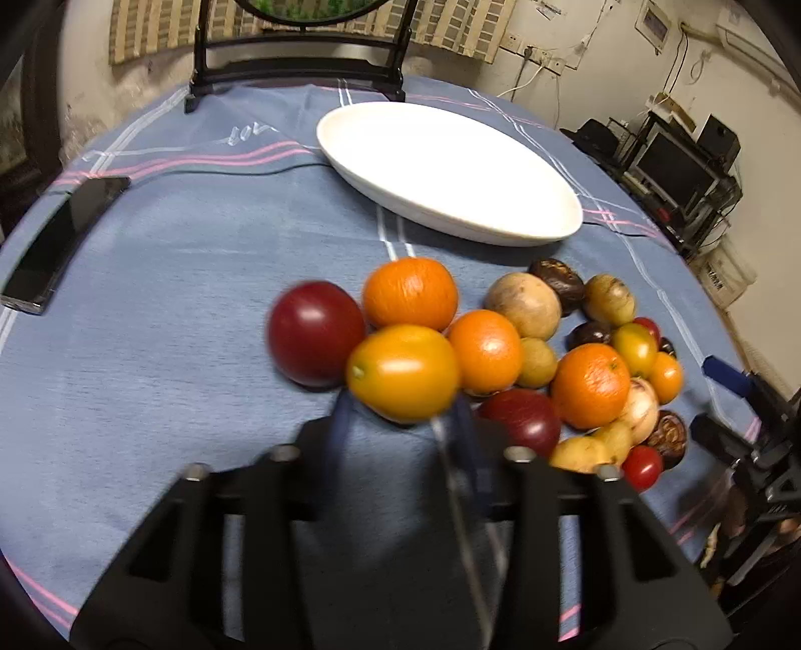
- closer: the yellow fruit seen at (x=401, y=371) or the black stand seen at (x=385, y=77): The yellow fruit
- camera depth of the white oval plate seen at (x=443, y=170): 10.6 inches
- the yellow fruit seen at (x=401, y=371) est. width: 1.6 inches
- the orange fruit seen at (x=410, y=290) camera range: 4.9 inches
